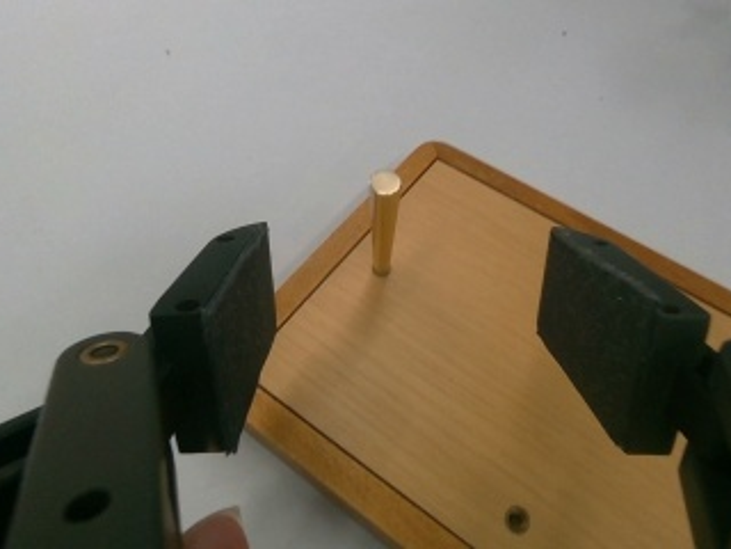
Q1. The spot at 576,174 or the board located at 462,387: which one is farther away from the camera?
A1. The spot at 576,174.

Q2. The spot at 526,277 or the short brass pin located at 382,225, farther from camera?
A2. The spot at 526,277.

Q3. From the camera's point of view, is the spot at 26,433 more than 3.7 centimetres away? (Y/N)
A3. Y.

Q4. Kindly provide the distance between the spot at 284,177 and the board located at 462,387.
A4. Roughly 10.8 centimetres.

Q5. Kindly provide the distance between the short brass pin located at 382,225 and the spot at 579,463.
A5. Roughly 9.0 centimetres.

